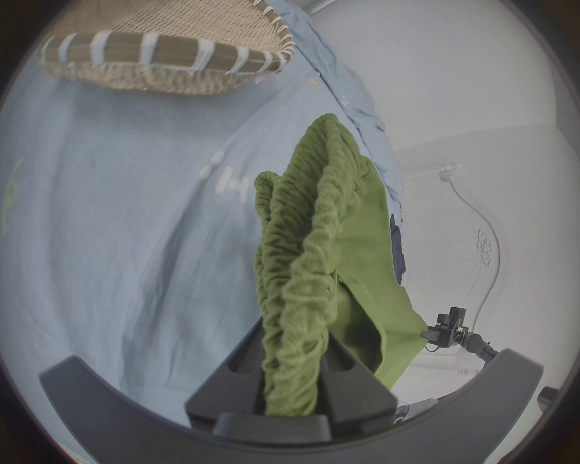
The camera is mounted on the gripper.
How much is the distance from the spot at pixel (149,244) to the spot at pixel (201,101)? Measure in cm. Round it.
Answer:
14 cm
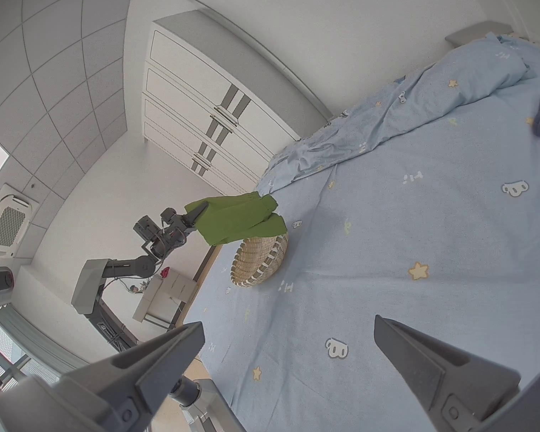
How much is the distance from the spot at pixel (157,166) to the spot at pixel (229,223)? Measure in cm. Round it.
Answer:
370 cm
